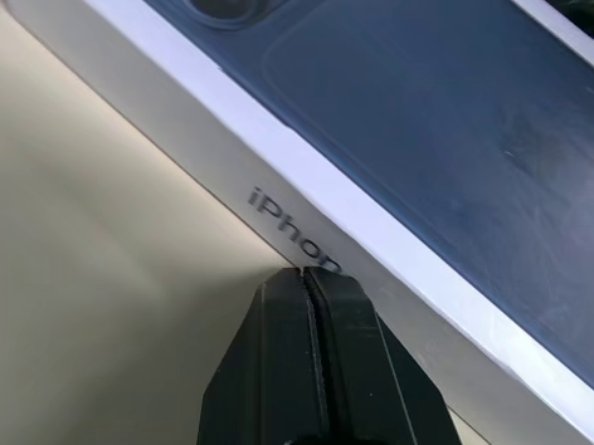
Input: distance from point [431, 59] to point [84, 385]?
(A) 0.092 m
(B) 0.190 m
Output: A
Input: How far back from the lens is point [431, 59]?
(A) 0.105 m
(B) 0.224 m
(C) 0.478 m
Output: A
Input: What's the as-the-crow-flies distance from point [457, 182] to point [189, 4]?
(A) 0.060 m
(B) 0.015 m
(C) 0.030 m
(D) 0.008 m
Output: A
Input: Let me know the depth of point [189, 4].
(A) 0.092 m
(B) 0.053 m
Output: A
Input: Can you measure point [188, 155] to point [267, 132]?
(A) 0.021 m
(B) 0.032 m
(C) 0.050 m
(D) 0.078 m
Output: A
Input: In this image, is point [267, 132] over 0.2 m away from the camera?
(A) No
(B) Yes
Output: A
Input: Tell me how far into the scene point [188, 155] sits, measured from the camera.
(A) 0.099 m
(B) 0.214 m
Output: A
